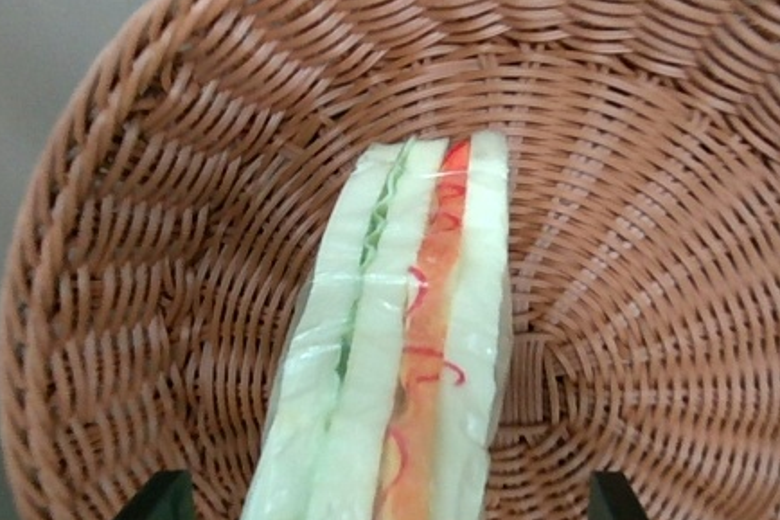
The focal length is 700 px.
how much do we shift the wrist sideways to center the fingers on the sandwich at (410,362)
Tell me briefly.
Looks like 4 mm right.
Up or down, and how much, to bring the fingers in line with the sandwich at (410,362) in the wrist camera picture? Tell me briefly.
It's 30 mm up.
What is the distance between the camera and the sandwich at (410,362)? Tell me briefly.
The depth is 157 mm.
